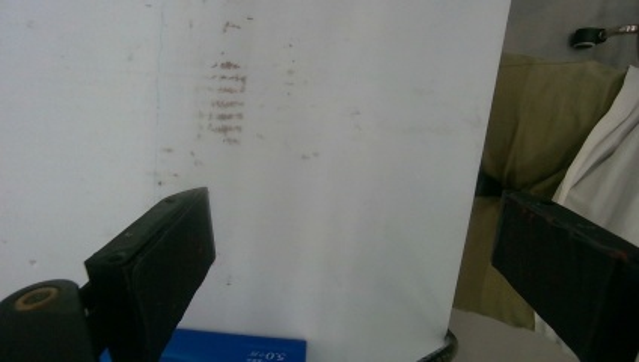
Q: What's the as-the-crow-flies distance from the spot at (342, 281) to the spot at (544, 141), in mm? Just the number.
A: 342
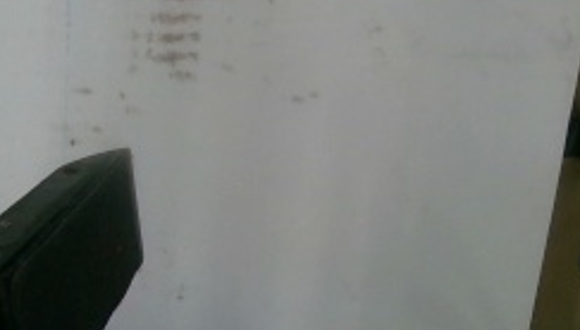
Q: What's the as-the-crow-flies distance from the spot at (201, 68) to the spot at (180, 154), in mm? Just the number.
A: 52
